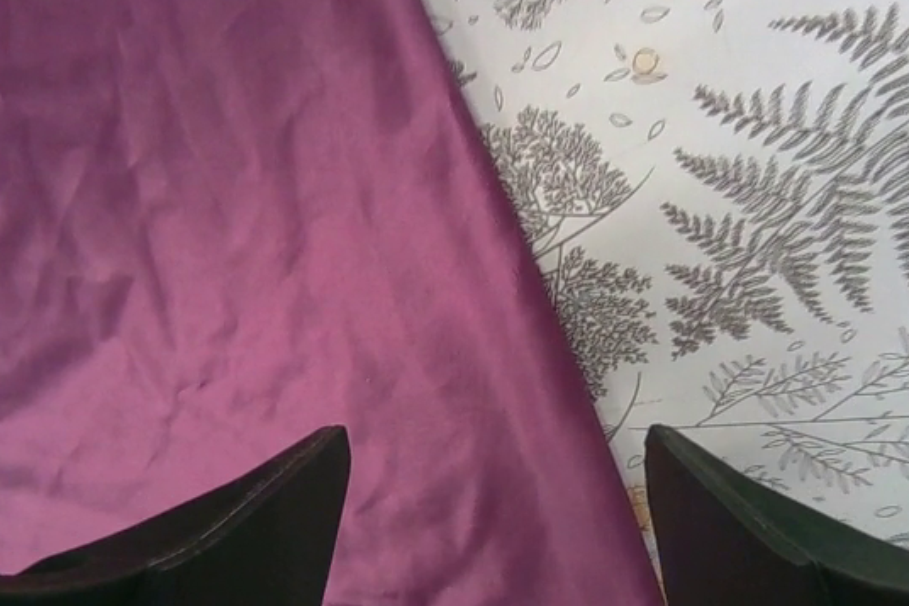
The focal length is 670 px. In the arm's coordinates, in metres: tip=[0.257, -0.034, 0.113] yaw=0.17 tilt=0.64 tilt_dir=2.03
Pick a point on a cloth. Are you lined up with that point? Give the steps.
Cloth: pixel (238, 228)
Spot straight below the gripper: (556, 337)
Error right in the picture ≈ -0.125 m
Error up in the picture ≈ 0.038 m
Picture right, in the arm's axes = (cos(yaw), sin(yaw)) = (cos(0.17), sin(0.17)) = (0.986, 0.169)
Picture up, in the arm's axes = (-sin(yaw), cos(yaw)) = (-0.169, 0.986)
Move = error right * picture right + error up * picture up = -0.125 * (0.986, 0.169) + 0.038 * (-0.169, 0.986) = (-0.130, 0.016) m
New position = tip + move = (0.257, -0.034) + (-0.130, 0.016) = (0.127, -0.018) m
Distance to move = sqrt((-0.130)^2 + 0.016^2) = 0.131 m
Lined up (within 0.02 m)? 0.131 >= 0.02, so no
